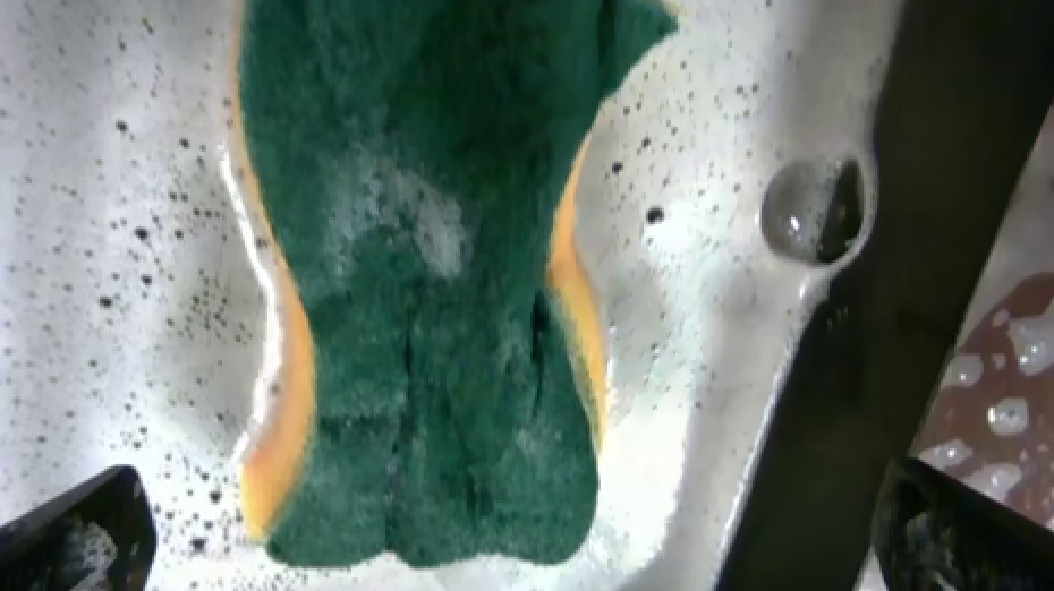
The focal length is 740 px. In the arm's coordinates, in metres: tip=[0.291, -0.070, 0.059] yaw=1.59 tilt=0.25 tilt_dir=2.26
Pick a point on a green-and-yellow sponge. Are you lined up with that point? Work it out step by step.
Green-and-yellow sponge: pixel (427, 243)
Spot straight below the gripper: (474, 374)
Offset right in the image ≈ -0.008 m
Offset up in the image ≈ 0.024 m
Image right, in the arm's axes = (cos(yaw), sin(yaw)) = (cos(1.59), sin(1.59)) = (-0.019, 1.000)
Image up, in the arm's axes = (-sin(yaw), cos(yaw)) = (-1.000, -0.019)
Move = offset right × image right + offset up × image up = -0.008 × (-0.019, 1.000) + 0.024 × (-1.000, -0.019) = (-0.024, -0.008) m
Target = tip + move = (0.291, -0.070) + (-0.024, -0.008) = (0.267, -0.078) m
Length of the move = √((-0.024)² + (-0.008)²) = 0.025 m
Lined up (within 0.02 m)? 0.025 ≥ 0.02, so no
